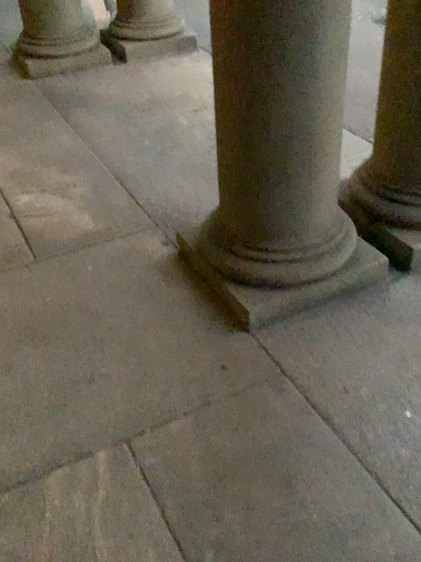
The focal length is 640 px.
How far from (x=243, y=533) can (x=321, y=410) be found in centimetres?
44

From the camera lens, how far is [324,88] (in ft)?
6.20

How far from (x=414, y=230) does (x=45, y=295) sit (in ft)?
4.53

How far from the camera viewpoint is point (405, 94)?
2.20 metres

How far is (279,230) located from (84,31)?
3.01 m

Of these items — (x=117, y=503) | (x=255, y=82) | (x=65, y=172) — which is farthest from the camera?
(x=65, y=172)

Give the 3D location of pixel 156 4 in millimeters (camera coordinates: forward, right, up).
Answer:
(4459, -383, 1957)

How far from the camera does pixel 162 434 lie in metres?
1.78

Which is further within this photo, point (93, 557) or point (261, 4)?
point (261, 4)

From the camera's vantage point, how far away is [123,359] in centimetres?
203

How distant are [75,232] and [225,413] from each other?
1176 mm

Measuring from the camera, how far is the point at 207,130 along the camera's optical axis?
11.2 ft

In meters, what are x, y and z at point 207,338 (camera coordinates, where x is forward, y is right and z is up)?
(2.10, -0.01, -0.19)

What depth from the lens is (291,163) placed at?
1964 mm

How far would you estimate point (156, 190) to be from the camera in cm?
292

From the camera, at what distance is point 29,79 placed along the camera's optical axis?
4272mm

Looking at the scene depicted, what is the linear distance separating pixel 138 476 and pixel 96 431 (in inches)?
7.9

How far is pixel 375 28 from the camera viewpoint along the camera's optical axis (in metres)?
2.18

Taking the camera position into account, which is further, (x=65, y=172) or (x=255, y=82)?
(x=65, y=172)

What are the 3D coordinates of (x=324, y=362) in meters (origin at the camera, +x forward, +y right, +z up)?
(1.98, 0.35, -0.25)

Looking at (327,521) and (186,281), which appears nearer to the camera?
(327,521)

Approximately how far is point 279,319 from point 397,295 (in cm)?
44

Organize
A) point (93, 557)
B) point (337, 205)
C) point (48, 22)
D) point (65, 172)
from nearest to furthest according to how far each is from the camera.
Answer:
point (93, 557) → point (337, 205) → point (65, 172) → point (48, 22)
